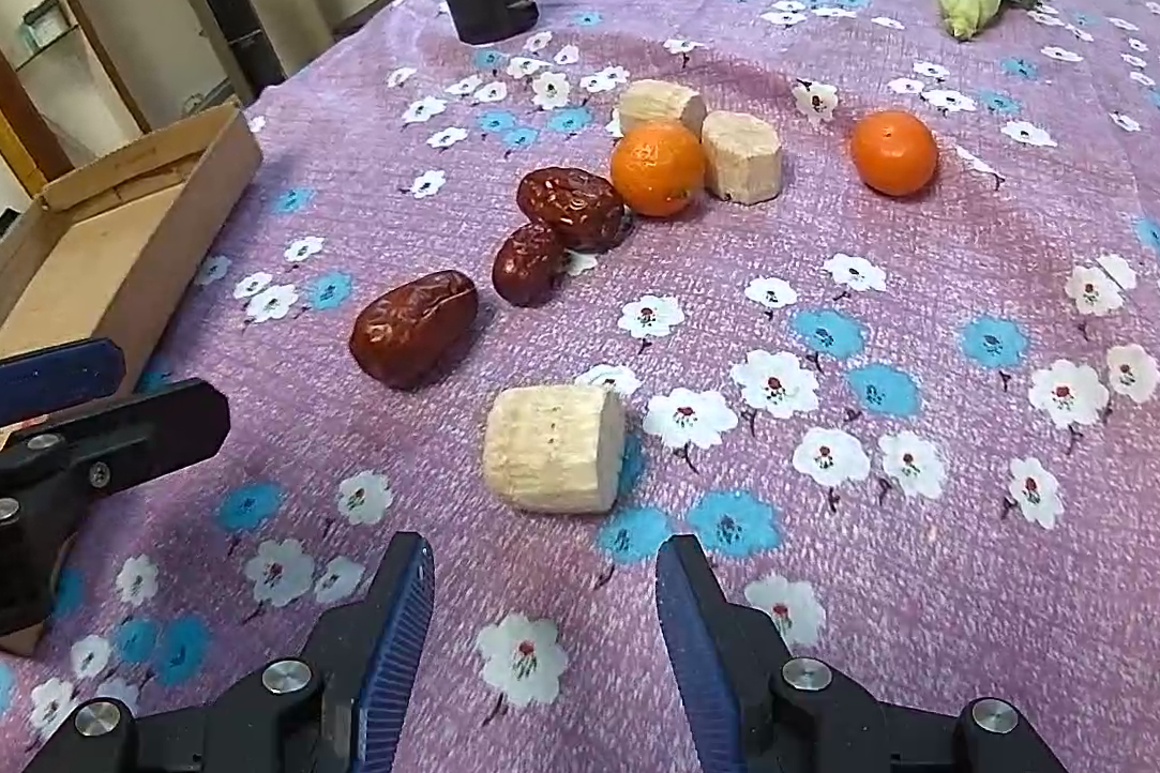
Tell me if the pale banana chunk near [553, 450] is wider than 3 inches.
1) No
2) Yes
1) No

Depth to the pale banana chunk near [553, 450], please.
1) 13 inches
2) 6 inches
2) 6 inches

